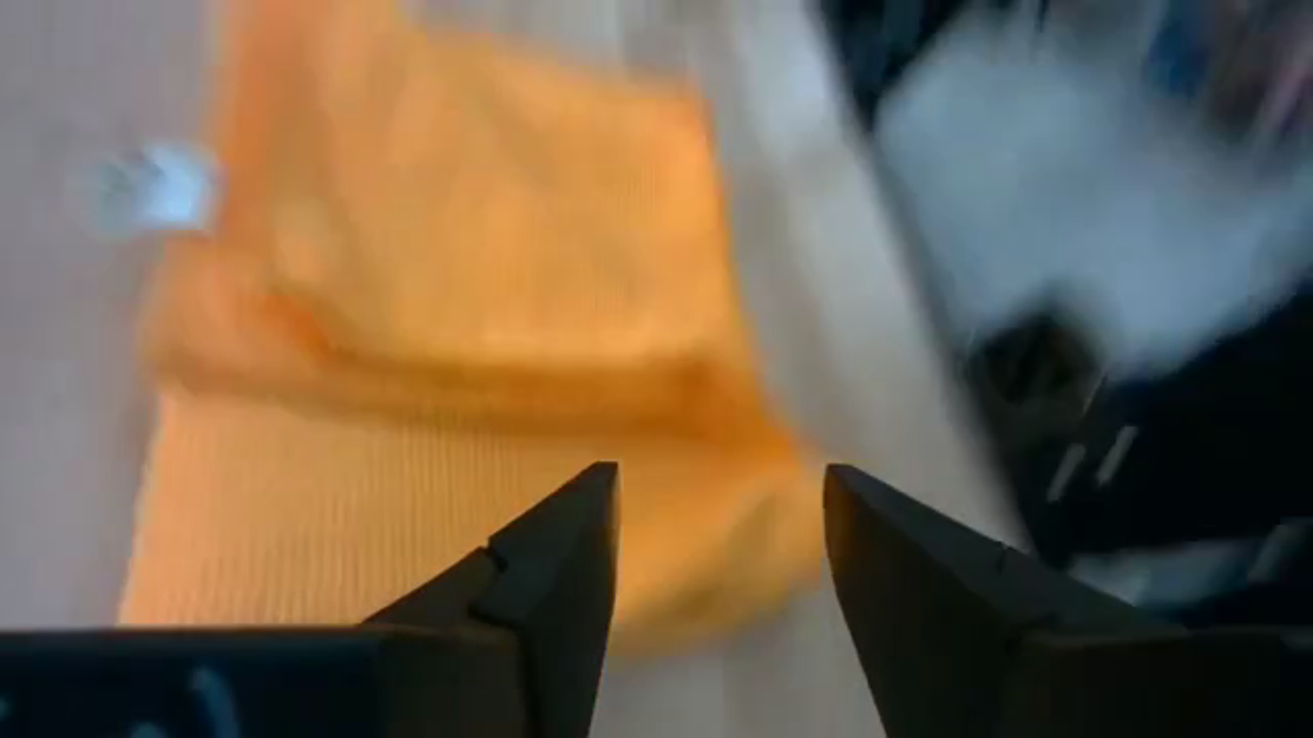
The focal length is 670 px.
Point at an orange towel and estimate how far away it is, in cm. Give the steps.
Pixel: (444, 320)
Edge pixels: (149, 305), (745, 339)
Size in the image = √((745 - 149)² + (339 - 305)²) = 597 px
True size ≈ 15.2 cm
Depth = focal length × true size / size in the image = 670 × 15.2 / 597 = 17.1 cm
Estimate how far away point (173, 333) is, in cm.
12.8
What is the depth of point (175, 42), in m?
0.170
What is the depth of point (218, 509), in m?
0.119
